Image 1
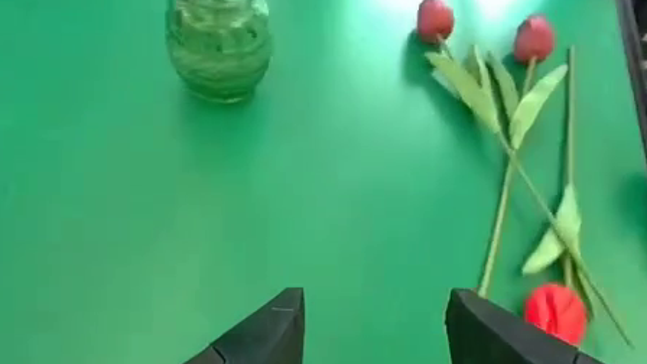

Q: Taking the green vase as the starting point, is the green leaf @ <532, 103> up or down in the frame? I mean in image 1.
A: Down.
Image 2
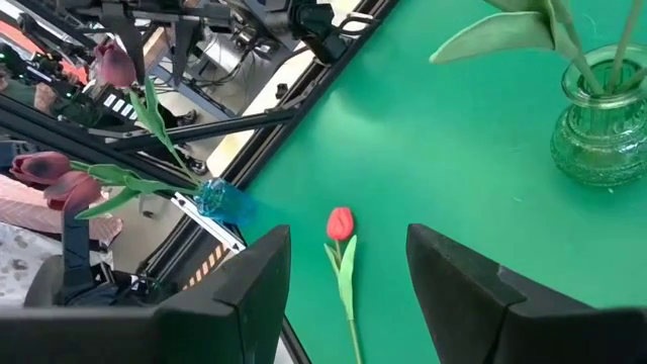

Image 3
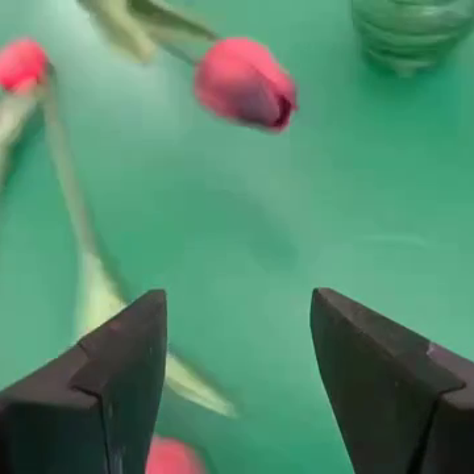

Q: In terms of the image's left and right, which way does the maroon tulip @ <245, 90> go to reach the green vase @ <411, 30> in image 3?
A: Right.
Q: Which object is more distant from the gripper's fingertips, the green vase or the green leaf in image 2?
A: The green leaf.
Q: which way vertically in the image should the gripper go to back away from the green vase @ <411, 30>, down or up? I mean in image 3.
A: Down.
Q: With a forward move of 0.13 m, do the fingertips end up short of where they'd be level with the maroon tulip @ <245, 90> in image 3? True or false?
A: False.
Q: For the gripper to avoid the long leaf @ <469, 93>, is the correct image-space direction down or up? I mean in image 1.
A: Down.
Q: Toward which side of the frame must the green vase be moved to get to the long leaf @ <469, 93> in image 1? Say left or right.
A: Right.
